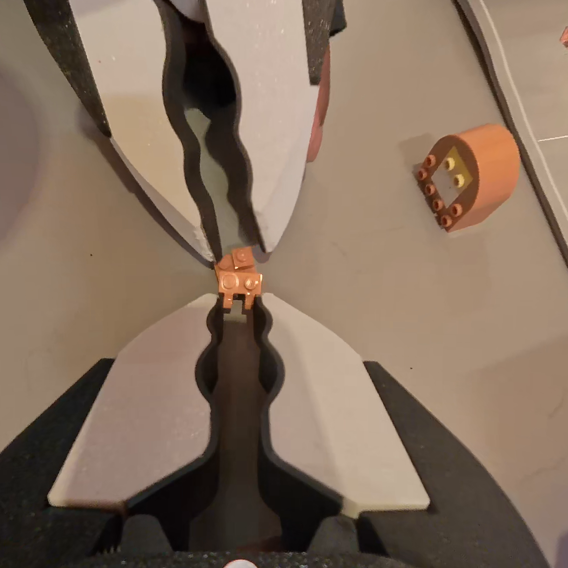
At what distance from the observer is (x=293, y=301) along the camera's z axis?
0.16 m

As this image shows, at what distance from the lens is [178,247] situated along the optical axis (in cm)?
16.3

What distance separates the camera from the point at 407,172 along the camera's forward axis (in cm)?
18.4

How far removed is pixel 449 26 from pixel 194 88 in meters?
0.13

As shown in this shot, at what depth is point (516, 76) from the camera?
0.658 ft

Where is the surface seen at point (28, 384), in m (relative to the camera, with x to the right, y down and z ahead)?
(-0.104, 0.041, 0.137)

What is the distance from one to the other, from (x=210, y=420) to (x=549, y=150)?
19.2 cm

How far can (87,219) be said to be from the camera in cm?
16.5

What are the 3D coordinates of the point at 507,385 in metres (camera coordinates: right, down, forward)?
(0.084, 0.040, 0.152)

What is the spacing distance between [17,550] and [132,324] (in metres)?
0.11

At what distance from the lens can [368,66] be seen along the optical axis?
20.5 centimetres

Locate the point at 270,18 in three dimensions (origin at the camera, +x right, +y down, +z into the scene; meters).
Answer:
(-0.005, -0.073, 0.115)

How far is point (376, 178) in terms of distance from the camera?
0.18 meters

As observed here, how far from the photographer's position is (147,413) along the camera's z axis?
0.243ft

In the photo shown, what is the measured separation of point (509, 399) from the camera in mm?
150

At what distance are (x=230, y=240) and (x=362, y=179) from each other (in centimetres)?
6.6
